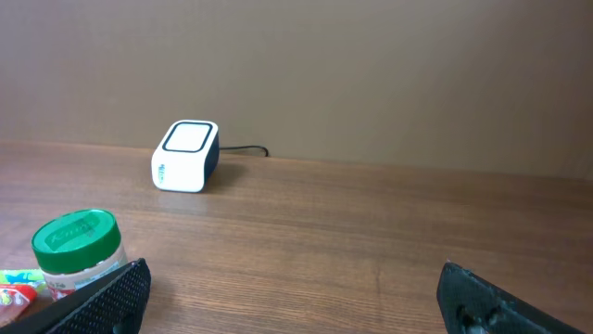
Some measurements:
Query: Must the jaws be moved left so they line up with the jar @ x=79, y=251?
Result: yes
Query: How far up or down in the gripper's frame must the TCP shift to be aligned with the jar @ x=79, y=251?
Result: down 0.099 meters
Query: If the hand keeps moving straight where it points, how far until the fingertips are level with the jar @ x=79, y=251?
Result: 0.125 meters
